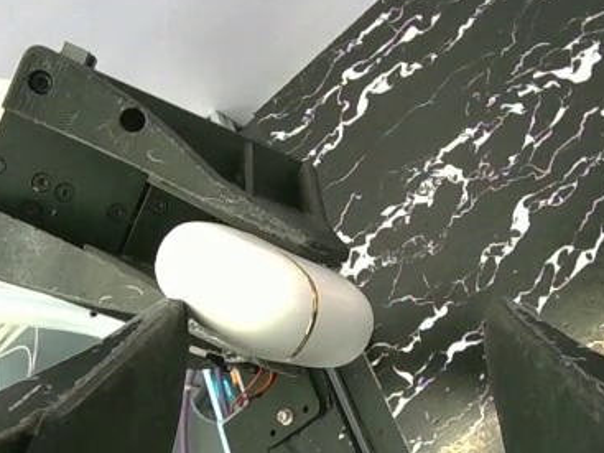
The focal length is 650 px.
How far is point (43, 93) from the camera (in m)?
0.198
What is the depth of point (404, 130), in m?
0.620
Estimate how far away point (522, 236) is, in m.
0.515
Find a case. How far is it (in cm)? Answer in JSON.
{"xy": [260, 297], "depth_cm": 14.1}
